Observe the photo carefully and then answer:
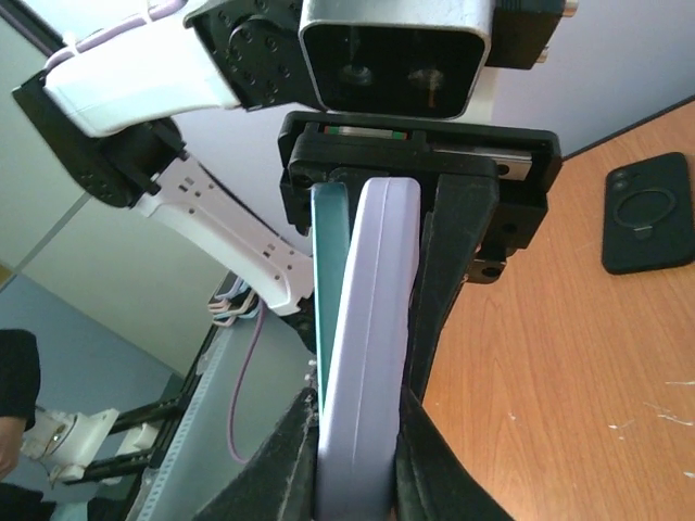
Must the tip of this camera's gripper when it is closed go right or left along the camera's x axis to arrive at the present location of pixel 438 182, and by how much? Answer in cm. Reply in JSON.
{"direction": "right", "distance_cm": 2.8}

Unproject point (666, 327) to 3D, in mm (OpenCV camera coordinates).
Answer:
(267, 58, 351)

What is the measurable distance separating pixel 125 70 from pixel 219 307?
663 mm

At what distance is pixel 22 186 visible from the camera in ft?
3.313

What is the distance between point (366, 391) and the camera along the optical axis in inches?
2.92

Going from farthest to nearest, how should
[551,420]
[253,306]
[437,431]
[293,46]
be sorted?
[253,306] → [551,420] → [293,46] → [437,431]

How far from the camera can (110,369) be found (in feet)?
5.434

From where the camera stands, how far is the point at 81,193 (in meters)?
0.997

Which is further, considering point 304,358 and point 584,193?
point 304,358

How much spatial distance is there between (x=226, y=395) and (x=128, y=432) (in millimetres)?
325

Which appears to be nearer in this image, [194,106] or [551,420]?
[194,106]

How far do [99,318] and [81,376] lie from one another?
0.347 m

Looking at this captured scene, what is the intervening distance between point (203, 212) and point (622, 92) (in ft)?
1.873

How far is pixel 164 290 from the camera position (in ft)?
4.026

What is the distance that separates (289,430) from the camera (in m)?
0.078

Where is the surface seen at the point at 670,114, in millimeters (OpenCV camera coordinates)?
(386, -172, 501)

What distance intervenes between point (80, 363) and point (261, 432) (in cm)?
184.3

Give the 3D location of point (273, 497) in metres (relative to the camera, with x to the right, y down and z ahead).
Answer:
(-0.011, 0.034, 0.060)

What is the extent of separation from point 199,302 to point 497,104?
969mm

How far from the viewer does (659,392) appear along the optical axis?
32.4cm

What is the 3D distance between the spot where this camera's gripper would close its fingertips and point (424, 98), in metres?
0.080

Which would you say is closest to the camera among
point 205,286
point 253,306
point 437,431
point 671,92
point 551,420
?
point 437,431

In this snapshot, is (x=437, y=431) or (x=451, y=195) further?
(x=451, y=195)

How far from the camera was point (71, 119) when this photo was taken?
0.337 metres

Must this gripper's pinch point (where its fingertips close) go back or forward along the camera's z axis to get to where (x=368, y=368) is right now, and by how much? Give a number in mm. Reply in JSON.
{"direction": "back", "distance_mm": 20}

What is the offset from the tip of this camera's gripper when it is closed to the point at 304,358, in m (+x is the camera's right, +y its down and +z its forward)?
(-0.069, 0.126, 0.578)

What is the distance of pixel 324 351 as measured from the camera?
3.51 inches
